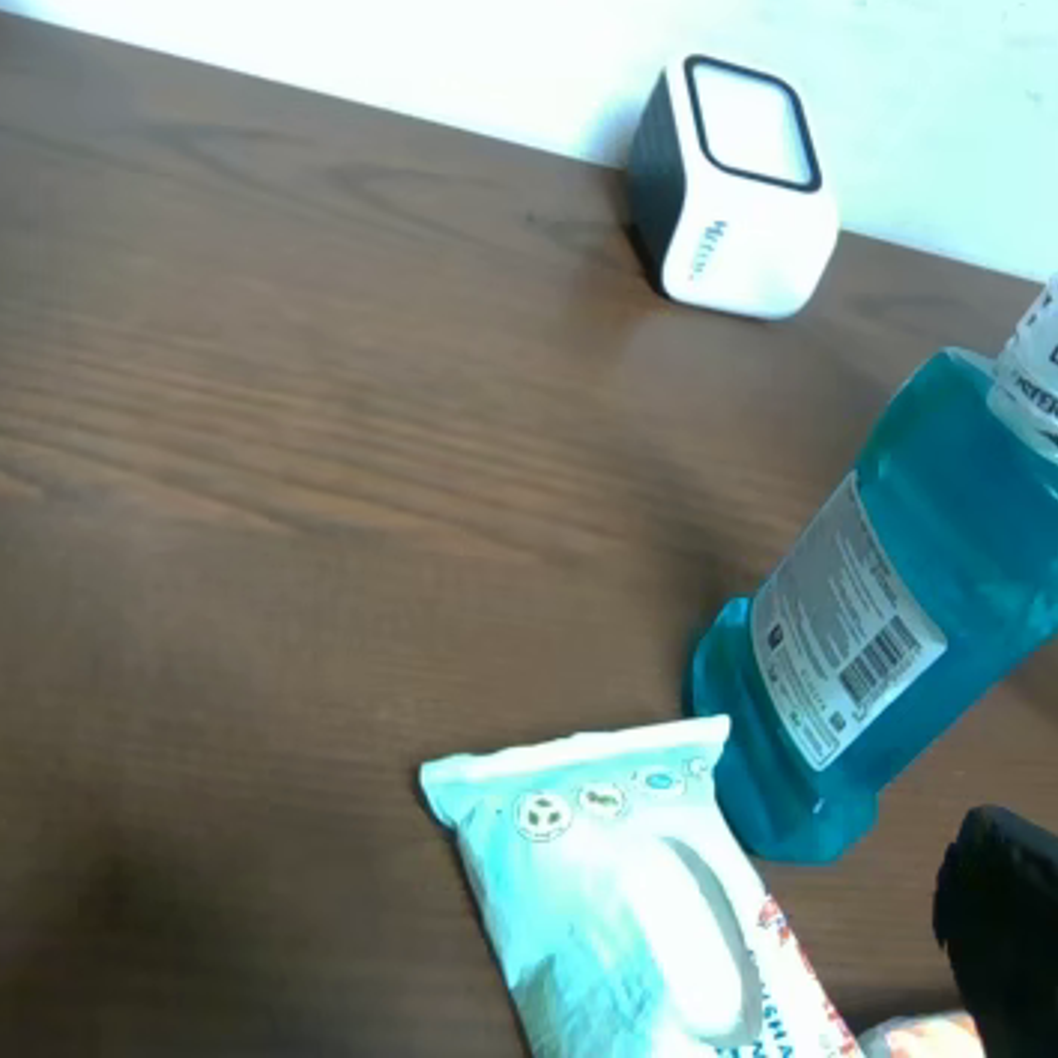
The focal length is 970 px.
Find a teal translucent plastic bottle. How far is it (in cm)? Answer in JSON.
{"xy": [969, 539], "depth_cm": 21.1}
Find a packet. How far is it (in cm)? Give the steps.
Pixel: (650, 954)
Opposite edges: (501, 964), (749, 866)
Span in the image = sqrt((749 - 501)^2 + (964 - 866)^2) = 267 px
True span: about 6.1 cm
Distance from the camera = focal length * true span / span in the image = 970 * 6.1 / 267 = 22.2 cm
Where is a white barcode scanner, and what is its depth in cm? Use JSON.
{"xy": [736, 210], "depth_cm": 45.8}
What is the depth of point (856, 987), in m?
0.252
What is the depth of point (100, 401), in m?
0.320
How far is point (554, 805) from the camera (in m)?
0.234
